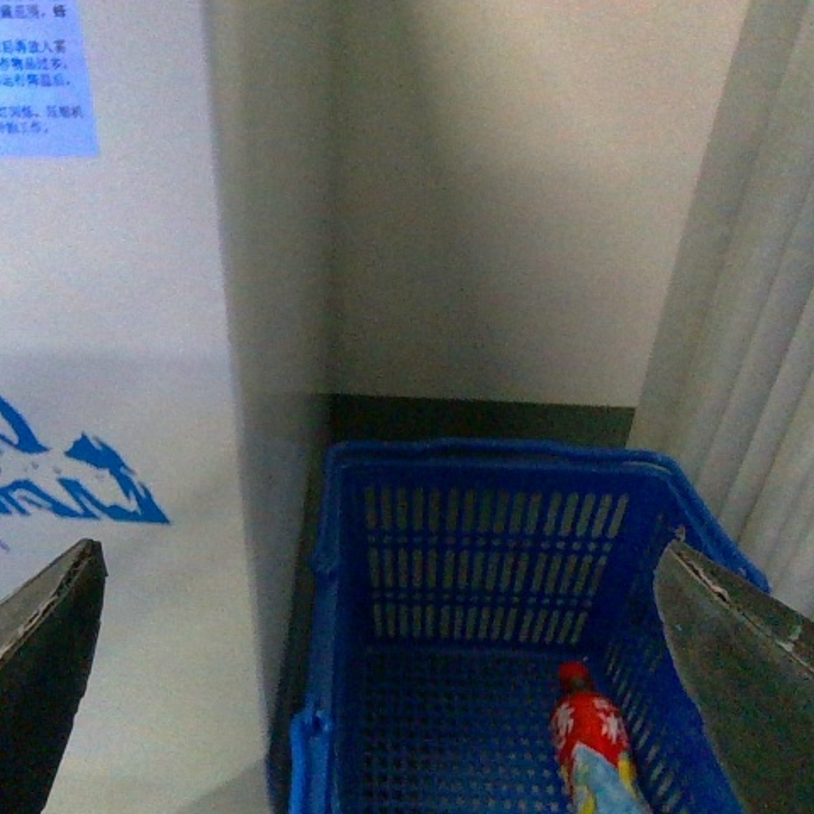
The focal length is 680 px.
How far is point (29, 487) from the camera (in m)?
0.336
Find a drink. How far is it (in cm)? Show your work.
Location: (594, 747)
Opposite edges: (557, 753), (625, 732)
Size in pixels = sqrt((625 - 557)^2 + (753 - 732)^2) = 71 px
True size ≈ 6.4 cm
Distance = focal length * true size / size in pixels = 680 * 6.4 / 71 = 61.3 cm
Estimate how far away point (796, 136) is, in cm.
54.6
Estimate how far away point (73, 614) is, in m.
0.087
